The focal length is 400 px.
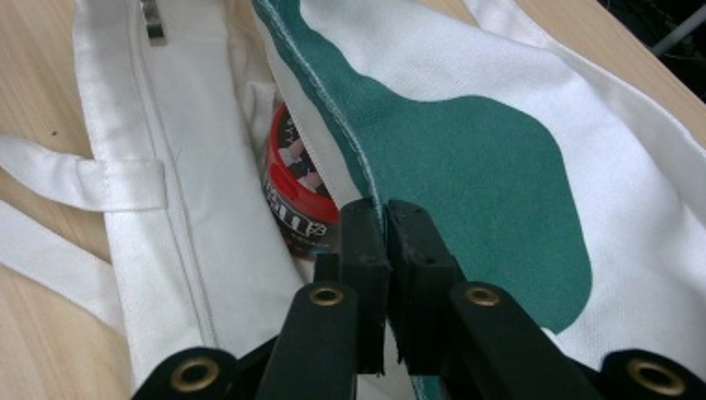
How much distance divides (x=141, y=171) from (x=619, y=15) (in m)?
1.992

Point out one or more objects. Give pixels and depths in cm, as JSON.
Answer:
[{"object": "red can", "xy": [293, 182], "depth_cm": 16.1}]

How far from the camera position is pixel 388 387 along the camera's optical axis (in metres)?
0.166

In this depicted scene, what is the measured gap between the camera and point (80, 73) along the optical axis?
7.66 inches

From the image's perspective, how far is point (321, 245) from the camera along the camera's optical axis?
19.8 cm

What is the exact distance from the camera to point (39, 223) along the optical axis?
0.192 meters

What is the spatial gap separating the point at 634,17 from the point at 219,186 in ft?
6.617

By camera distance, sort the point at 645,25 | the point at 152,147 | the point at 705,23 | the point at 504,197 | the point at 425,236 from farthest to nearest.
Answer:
the point at 645,25 > the point at 705,23 > the point at 152,147 > the point at 504,197 > the point at 425,236

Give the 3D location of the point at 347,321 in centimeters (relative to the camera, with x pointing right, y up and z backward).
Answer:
(-0.1, -1.8, -6.1)

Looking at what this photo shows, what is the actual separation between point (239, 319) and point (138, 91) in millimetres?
125

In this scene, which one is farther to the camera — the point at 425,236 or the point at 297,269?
the point at 297,269

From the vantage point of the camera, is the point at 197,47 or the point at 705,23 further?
the point at 705,23

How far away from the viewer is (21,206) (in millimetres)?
196

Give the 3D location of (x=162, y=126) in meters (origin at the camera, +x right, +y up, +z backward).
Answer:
(-0.097, 0.037, -0.202)

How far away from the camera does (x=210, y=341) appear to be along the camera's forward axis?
169mm

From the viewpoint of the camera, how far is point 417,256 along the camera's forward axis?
0.074m

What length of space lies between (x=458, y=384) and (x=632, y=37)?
1.615 ft

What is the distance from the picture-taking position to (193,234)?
194 millimetres
